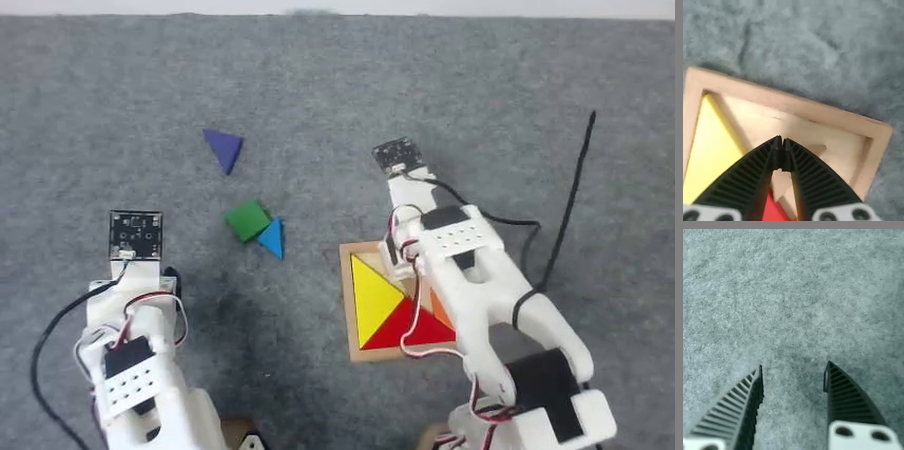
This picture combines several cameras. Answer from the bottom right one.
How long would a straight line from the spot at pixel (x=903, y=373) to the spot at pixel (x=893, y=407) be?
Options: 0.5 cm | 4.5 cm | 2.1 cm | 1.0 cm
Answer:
2.1 cm
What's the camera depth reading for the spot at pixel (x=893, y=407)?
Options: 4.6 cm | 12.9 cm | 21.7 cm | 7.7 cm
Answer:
12.9 cm
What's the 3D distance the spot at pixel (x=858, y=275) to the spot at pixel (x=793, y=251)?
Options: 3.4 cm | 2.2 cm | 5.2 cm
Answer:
5.2 cm
